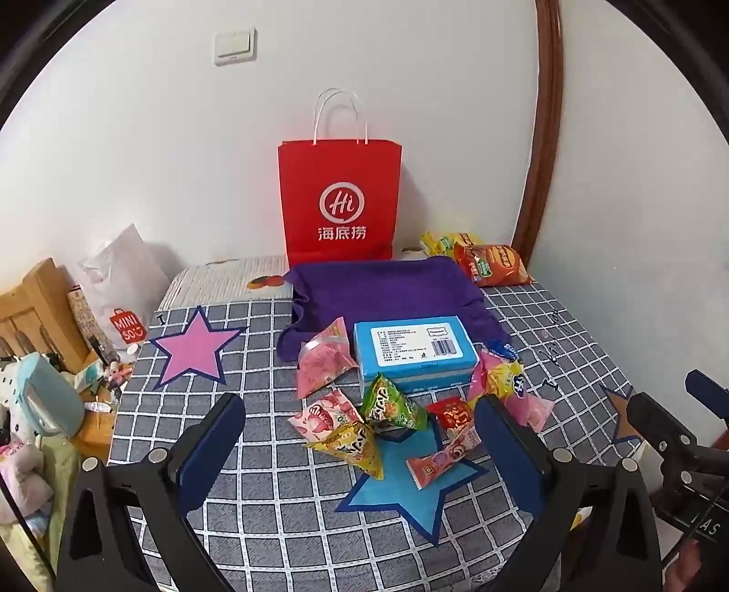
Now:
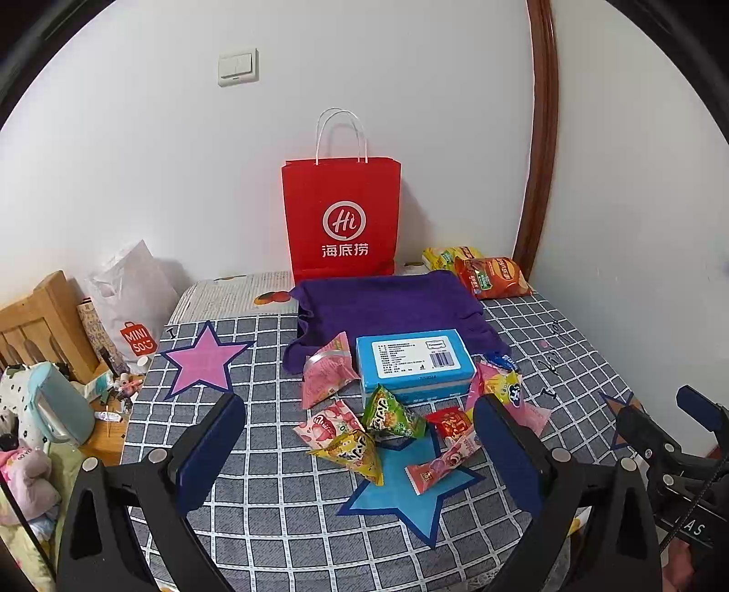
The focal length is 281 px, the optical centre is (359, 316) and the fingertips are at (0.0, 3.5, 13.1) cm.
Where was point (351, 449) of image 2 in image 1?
[351, 442]
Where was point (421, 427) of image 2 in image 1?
[422, 418]
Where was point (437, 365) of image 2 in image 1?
[439, 353]
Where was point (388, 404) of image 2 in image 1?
[389, 393]
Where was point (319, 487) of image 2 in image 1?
[316, 482]
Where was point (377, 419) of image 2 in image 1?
[377, 410]
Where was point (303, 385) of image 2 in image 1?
[298, 374]
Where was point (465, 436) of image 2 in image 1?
[468, 427]
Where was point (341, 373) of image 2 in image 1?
[338, 360]
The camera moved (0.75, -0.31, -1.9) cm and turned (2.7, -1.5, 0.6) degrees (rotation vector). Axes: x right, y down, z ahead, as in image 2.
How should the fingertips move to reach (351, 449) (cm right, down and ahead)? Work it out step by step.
Match in image 1: (351, 442)
Lens distortion: small
With the camera's turn undone = (351, 442) rotated by (-2.7, 1.5, -0.6) degrees = (360, 458)
Disparity in x = 360 - 351 = 9 px, too small to triangulate
Estimated depth ≈ 26.2 cm
Right of the camera ≈ -0.8 cm
Down from the camera ≈ 13.6 cm
From the fingertips = (right, down, depth) - fingertips = (-0.8, 13.6, 26.2) - (0.0, 3.5, 13.1) = (-0.8, 10.1, 13.1) cm
Between the fingers? no
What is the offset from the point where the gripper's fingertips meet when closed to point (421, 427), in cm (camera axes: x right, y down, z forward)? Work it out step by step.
Match in image 1: (422, 418)
Lens distortion: small
With the camera's turn undone = (422, 418) rotated by (-2.7, 1.5, -0.6) degrees = (432, 433)
Disparity in x = 432 - 421 = 11 px
Pixels from centre = 432 - 359 = 73 px
Depth = (focal length * move right - pixels from centre * move ahead) / disparity = (281 * 0.75 - 73 * (-1.9)) / 11 = (210.75 - (-138.7)) / 11 = 349.45 / 11 = 31.8 cm
Right of the camera ≈ 7.5 cm
Down from the camera ≈ 13.6 cm
From the fingertips = (right, down, depth) - fingertips = (7.5, 13.6, 31.8) - (0.0, 3.5, 13.1) = (7.5, 10.1, 18.7) cm
Between the fingers? no
